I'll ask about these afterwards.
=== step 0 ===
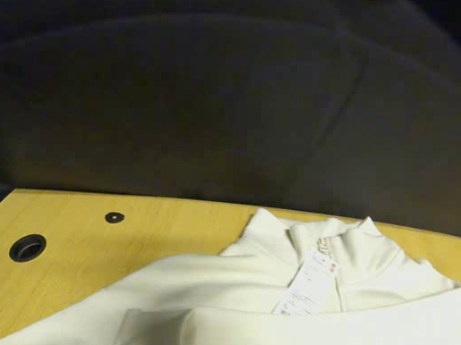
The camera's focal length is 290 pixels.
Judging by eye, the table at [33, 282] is 0.235 m from the camera.
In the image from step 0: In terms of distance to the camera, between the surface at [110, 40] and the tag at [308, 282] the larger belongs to the tag at [308, 282].
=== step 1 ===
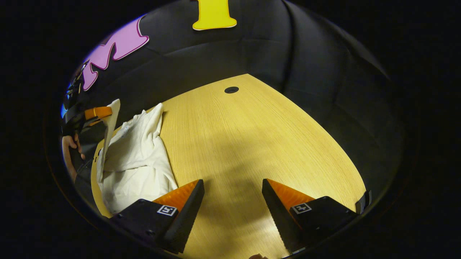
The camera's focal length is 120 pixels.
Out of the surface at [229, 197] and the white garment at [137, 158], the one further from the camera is the white garment at [137, 158].
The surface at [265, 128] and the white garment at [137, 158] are 0.369 m apart.
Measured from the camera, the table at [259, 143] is 0.241 m away.
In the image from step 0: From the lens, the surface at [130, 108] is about 0.268 m away.
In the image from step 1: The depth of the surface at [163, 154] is 0.250 m.
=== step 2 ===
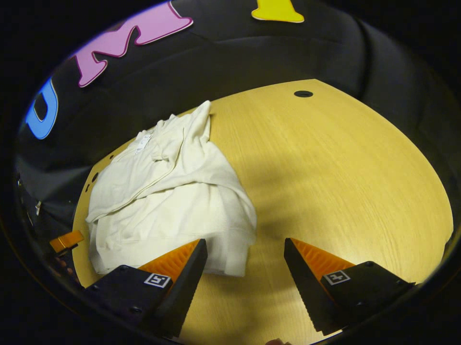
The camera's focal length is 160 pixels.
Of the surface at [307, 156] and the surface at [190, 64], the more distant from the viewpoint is the surface at [190, 64].
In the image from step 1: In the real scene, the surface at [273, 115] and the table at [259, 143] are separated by 0.110 m, point to point.
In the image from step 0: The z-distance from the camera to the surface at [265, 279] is 0.253 m.
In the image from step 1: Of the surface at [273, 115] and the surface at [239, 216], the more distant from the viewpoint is the surface at [273, 115].
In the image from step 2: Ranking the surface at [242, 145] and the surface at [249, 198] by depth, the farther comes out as the surface at [242, 145].
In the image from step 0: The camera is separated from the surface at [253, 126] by 0.279 m.
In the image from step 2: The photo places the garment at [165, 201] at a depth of 0.244 m.
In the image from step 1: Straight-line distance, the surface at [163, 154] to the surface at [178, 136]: 0.070 m.
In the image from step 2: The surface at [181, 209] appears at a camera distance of 0.229 m.
